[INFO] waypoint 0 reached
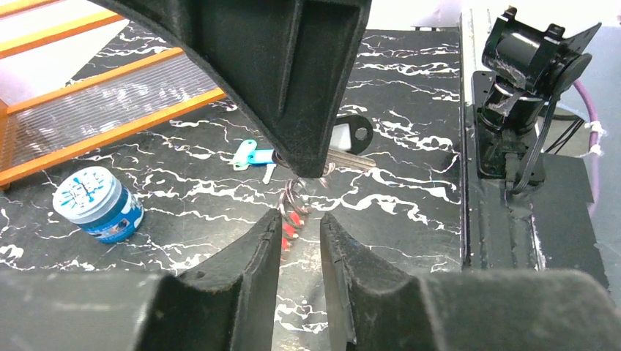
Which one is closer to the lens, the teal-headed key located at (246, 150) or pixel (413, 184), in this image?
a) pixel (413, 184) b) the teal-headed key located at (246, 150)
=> a
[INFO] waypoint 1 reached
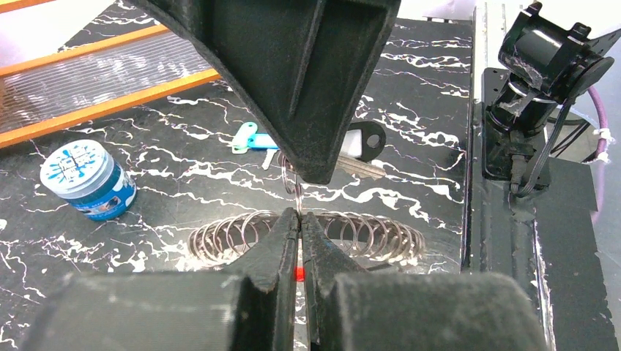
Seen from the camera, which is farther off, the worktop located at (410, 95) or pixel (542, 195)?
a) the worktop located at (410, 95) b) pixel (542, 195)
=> a
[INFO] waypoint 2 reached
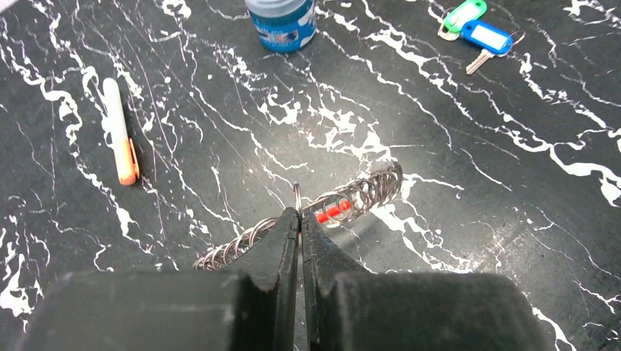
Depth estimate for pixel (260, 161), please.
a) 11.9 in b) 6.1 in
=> a
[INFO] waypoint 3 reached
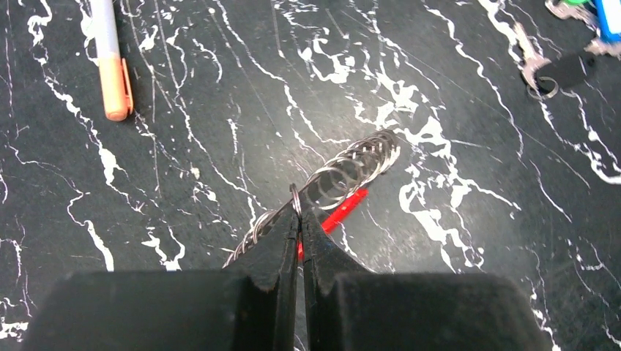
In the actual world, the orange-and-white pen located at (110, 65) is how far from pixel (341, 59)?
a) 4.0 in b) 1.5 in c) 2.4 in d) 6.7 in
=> d
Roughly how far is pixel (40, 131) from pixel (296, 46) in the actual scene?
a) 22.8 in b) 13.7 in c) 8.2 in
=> c
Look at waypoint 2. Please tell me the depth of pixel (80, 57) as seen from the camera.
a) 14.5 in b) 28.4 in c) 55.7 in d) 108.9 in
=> a
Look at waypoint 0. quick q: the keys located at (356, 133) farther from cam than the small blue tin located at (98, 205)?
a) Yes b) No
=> b
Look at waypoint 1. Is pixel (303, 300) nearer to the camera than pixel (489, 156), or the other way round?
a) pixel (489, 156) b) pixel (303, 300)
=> b
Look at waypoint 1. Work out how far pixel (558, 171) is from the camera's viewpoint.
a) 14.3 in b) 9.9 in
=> a
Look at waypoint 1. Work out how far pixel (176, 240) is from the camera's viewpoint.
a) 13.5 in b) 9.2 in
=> a
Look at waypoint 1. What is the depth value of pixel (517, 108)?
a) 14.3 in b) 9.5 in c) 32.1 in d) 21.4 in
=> a
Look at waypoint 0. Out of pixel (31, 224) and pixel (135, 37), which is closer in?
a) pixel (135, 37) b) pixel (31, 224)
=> b
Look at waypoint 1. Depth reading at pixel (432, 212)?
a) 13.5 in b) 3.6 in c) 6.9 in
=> a
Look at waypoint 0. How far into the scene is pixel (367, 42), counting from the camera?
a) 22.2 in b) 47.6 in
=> a
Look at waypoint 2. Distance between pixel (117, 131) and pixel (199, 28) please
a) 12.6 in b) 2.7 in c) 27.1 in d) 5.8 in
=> d
